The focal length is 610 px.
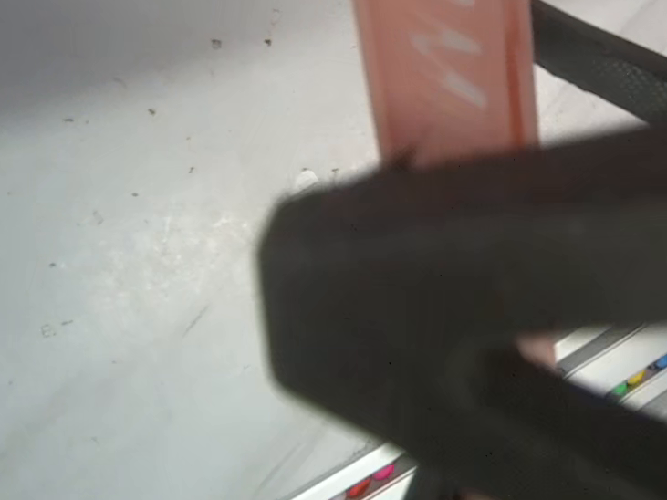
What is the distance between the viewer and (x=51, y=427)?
214 mm

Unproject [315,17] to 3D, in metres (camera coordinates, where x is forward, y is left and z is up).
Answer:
(0.181, 0.005, 0.063)

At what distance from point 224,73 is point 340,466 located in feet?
0.454

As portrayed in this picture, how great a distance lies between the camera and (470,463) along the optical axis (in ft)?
0.237

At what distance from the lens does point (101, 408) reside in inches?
8.50

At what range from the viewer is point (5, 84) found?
175mm

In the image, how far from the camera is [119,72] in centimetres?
17.8

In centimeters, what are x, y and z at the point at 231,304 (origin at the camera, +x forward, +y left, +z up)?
(21.1, 2.8, -1.4)

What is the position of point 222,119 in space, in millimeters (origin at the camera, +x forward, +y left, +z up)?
(188, 30, 36)

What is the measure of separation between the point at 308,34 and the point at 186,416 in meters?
0.117

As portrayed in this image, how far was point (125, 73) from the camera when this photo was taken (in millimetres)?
179

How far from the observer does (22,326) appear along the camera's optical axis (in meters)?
0.201

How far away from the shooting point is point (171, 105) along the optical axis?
0.604ft

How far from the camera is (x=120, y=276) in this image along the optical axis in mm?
201

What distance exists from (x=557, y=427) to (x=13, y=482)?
19.1cm

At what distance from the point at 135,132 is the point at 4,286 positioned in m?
0.048
